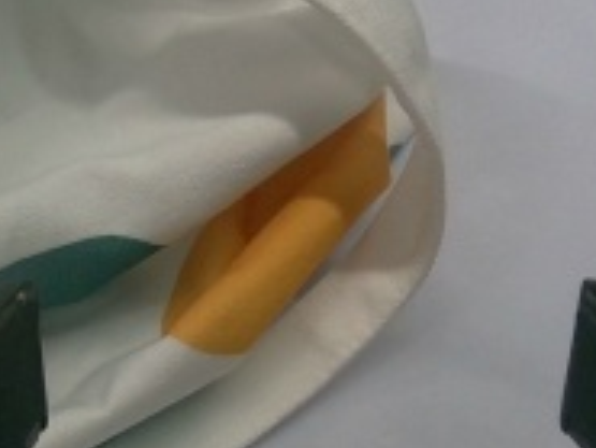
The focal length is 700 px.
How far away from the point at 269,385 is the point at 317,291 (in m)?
0.029

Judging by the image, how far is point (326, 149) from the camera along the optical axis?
0.611 ft

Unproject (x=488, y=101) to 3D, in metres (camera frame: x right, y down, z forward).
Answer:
(0.067, -0.043, 0.261)

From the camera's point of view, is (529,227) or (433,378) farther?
(529,227)

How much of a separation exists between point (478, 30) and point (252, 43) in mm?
137

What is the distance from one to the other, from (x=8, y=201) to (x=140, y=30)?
0.181 feet

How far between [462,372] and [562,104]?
0.117 meters

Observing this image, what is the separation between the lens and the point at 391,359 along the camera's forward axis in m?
0.196

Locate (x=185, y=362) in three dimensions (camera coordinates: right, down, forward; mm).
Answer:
(-27, 33, 161)

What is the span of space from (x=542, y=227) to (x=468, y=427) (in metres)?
0.074

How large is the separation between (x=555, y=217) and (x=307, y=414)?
0.342 feet

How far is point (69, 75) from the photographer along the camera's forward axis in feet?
0.601

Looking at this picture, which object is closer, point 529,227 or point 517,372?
point 517,372

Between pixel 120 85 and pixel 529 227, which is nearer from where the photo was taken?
pixel 120 85

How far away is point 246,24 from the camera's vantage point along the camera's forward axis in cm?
18.0

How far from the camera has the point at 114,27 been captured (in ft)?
0.596

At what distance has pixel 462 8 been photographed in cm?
29.6

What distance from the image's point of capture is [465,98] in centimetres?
26.2

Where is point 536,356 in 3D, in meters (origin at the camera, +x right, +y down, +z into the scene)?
(0.066, 0.037, 0.197)

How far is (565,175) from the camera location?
9.43 inches

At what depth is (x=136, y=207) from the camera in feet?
0.553
